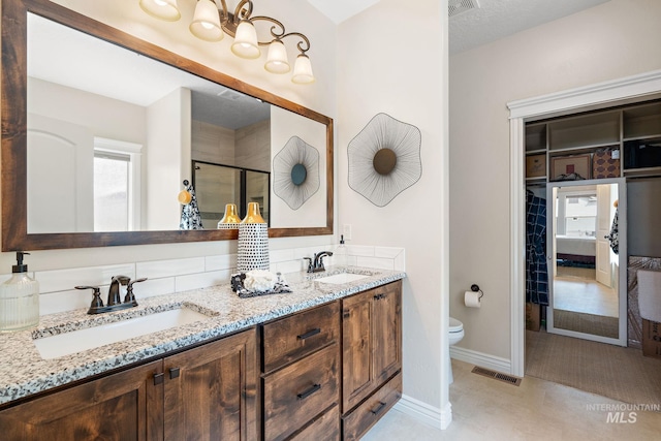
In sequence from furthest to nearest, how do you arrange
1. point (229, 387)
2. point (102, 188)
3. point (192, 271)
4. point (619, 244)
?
point (619, 244) → point (192, 271) → point (102, 188) → point (229, 387)

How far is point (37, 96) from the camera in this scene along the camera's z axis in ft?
3.58

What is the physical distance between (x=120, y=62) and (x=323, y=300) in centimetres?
138

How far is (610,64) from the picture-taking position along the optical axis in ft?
7.30

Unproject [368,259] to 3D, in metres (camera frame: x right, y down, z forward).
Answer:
(0.28, 0.30, 2.25)

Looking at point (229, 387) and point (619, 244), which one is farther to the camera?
point (619, 244)

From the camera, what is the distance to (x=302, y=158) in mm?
2154

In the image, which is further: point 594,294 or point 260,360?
point 594,294

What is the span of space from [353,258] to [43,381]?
6.05 feet

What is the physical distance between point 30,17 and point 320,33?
1.74 metres

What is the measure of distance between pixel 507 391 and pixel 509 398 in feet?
0.30

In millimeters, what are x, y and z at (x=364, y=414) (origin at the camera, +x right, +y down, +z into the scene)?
(187, 1084, 1664)

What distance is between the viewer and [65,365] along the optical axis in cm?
72

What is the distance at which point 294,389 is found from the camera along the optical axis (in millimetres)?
1269

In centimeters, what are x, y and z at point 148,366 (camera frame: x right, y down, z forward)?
(-52, 41, 84)

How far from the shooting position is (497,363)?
2580mm

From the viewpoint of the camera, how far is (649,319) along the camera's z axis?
2619mm

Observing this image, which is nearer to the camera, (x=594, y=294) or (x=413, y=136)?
(x=413, y=136)

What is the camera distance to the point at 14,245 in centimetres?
103

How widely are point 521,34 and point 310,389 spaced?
3159mm

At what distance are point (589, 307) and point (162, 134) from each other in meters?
4.26

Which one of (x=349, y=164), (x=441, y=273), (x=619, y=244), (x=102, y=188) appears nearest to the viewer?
(x=102, y=188)

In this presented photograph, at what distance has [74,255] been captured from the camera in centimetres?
116
